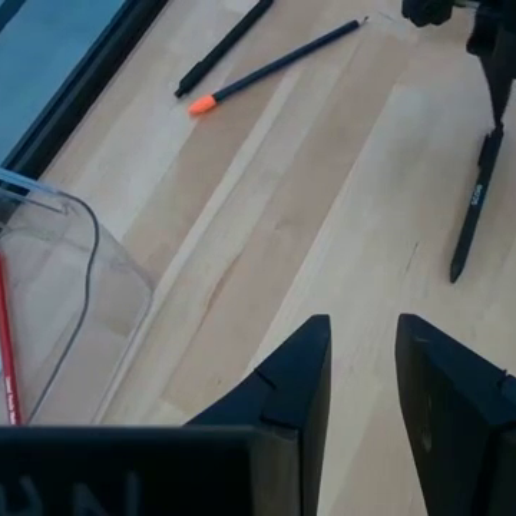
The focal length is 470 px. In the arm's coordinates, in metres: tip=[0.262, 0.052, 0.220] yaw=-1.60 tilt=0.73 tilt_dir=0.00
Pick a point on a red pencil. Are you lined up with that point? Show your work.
Red pencil: pixel (3, 333)
Going straight down, the gripper lands at: (344, 412)
Offset right in the picture ≈ -0.257 m
Offset up in the picture ≈ 0.057 m
Picture right, in the arm's axes = (cos(yaw), sin(yaw)) = (cos(-1.60), sin(-1.60)) = (-0.029, -1.000)
Picture up, in the arm's axes = (-sin(yaw), cos(yaw)) = (1.000, -0.029)
Move = offset right × picture right + offset up × picture up = -0.257 × (-0.029, -1.000) + 0.057 × (1.000, -0.029) = (0.064, 0.255) m
New position = tip + move = (0.262, 0.052) + (0.064, 0.255) = (0.326, 0.307) m
Distance to move = √(0.064² + 0.255²) = 0.263 m
Lined up (within 0.02 m)? 0.263 ≥ 0.02, so no
